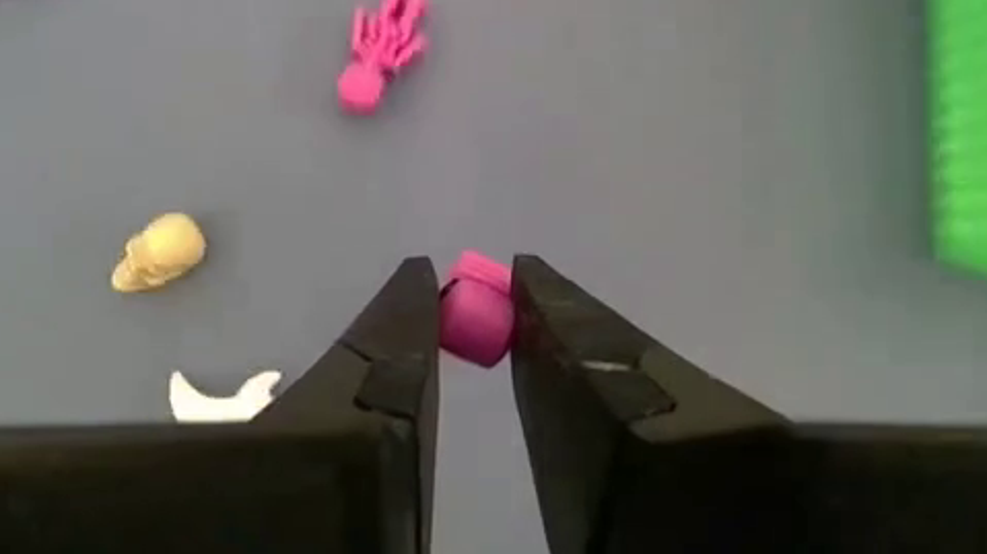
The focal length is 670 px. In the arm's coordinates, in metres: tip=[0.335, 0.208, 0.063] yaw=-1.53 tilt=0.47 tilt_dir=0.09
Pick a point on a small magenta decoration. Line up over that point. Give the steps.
Small magenta decoration: at (472, 316)
Spot straight below the gripper: (471, 301)
Gap right in the image: about 0.000 m
Gap up in the image: about -0.001 m
Image right, in the arm's axes = (cos(yaw), sin(yaw)) = (cos(-1.53), sin(-1.53)) = (0.041, -0.999)
Image up, in the arm's axes = (-sin(yaw), cos(yaw)) = (0.999, 0.041)
Move = gap right * image right + gap up * image up = 0.000 * (0.041, -0.999) + (-0.001) * (0.999, 0.041) = (-0.001, 0.000) m
Goal = tip + move = (0.335, 0.208) + (-0.001, 0.000) = (0.334, 0.208) m
Length of the move = sqrt((-0.001)^2 + 0.000^2) = 0.001 m
Lined up before moving (within 0.02 m)? 0.001 < 0.02, so yes
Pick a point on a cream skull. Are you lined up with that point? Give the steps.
Cream skull: at (157, 250)
Spot straight below the gripper: (471, 301)
Gap right in the image: about -0.071 m
Gap up in the image: about 0.010 m
Image right, in the arm's axes = (cos(yaw), sin(yaw)) = (cos(-1.53), sin(-1.53)) = (0.041, -0.999)
Image up, in the arm's axes = (-sin(yaw), cos(yaw)) = (0.999, 0.041)
Move = gap right * image right + gap up * image up = -0.071 * (0.041, -0.999) + 0.010 * (0.999, 0.041) = (0.007, 0.071) m
Goal = tip + move = (0.335, 0.208) + (0.007, 0.071) = (0.342, 0.279) m
Length of the move = sqrt(0.007^2 + 0.071^2) = 0.071 m
Lined up (within 0.02 m)? 0.071 >= 0.02, so no
